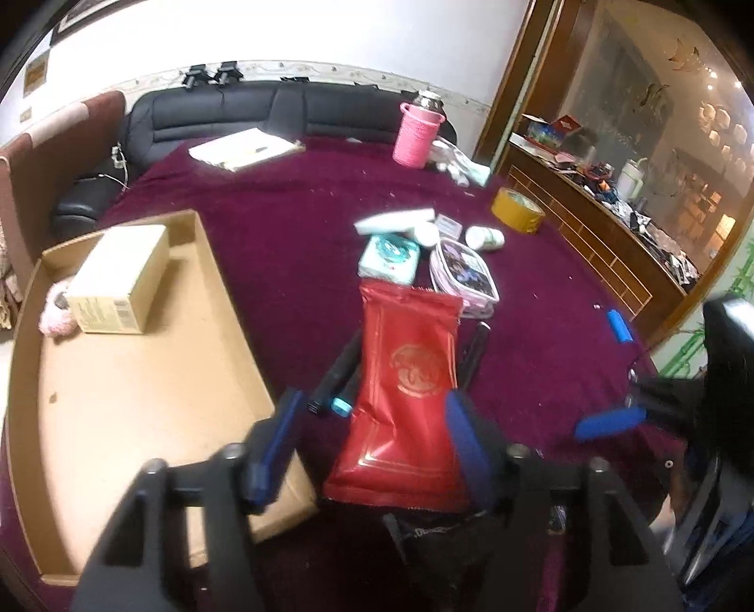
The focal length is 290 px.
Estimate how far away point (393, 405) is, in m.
0.16
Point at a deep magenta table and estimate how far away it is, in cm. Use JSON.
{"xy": [264, 236], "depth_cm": 30.9}
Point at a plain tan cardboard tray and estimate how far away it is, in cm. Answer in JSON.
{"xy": [222, 301], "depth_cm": 19.9}
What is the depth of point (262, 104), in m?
1.06
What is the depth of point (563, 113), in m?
1.08
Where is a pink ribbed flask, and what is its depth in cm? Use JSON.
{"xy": [417, 137], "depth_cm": 54.0}
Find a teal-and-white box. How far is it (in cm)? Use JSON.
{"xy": [388, 259], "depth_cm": 30.4}
